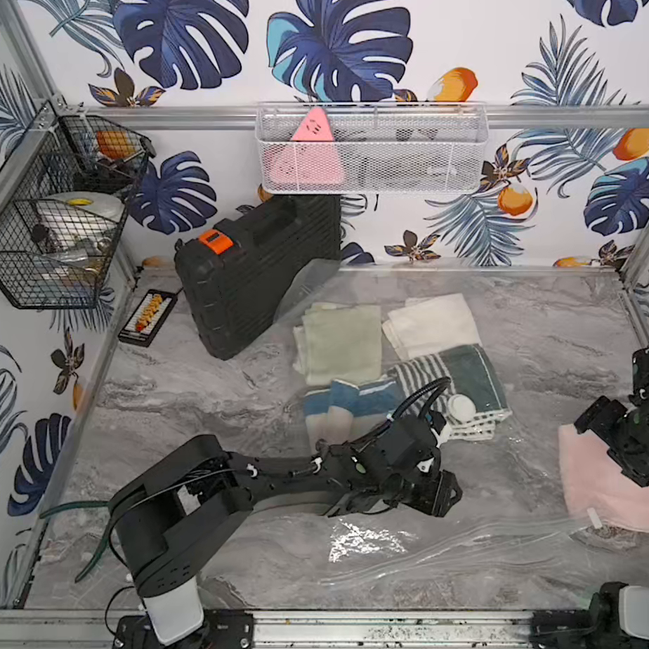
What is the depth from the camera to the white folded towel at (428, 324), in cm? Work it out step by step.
Actual span ≈ 19.2 cm
Edge pixels: (384, 332), (472, 316)
Span in pixels = sqrt((472 - 384)^2 + (332 - 316)^2) = 89 px
Focal length ≈ 520 px
Distance = focal length * actual span / span in pixels = 520 * 19.2 / 89 = 112.2 cm
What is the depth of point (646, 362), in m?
0.721
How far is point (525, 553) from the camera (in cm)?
84.5
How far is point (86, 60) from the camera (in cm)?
88.2
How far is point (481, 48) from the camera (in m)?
0.870
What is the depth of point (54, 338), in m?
0.995
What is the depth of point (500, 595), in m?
0.806
